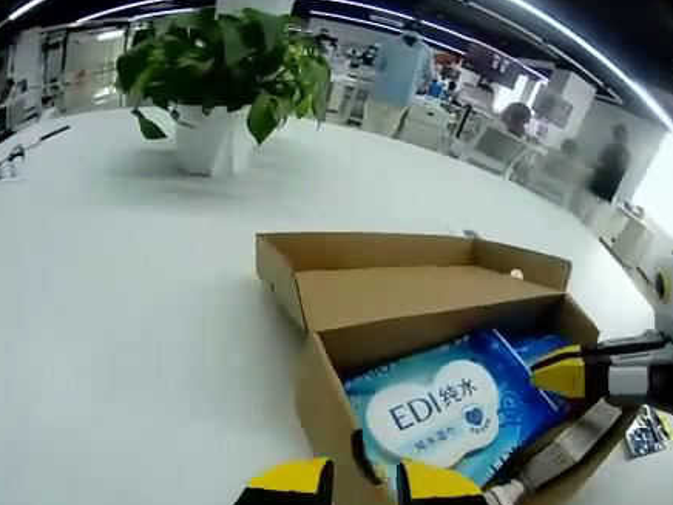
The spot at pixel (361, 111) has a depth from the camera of 108.0 in.
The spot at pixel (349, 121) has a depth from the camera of 114.3 in.
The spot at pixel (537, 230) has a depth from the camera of 27.5 in.
